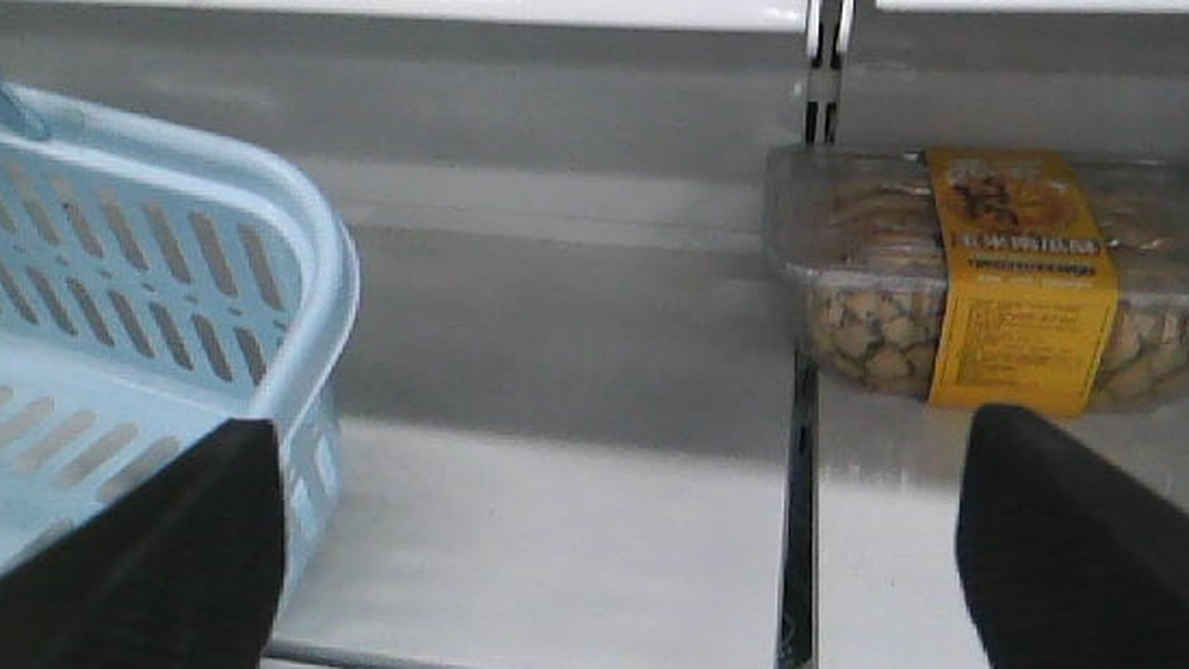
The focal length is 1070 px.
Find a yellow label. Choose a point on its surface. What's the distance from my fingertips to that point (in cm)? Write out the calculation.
Where the fingertips would meet: at (626, 490), depth ≈ 12.0 cm
Yellow label: at (1031, 273), depth ≈ 49.8 cm
Forward = object depth - fingertip depth = 49.8 - 12.0 = 37.8 cm
Right of the fingertips ≈ 18.8 cm
Down from the fingertips ≈ -0.7 cm
Distance = sqrt(forward^2 + right^2 + down^2) = sqrt(37.8^2 + 18.8^2 + (-0.7)^2) = 42.2 cm
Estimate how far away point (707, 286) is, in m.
0.67
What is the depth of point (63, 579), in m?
0.08
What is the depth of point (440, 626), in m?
0.44
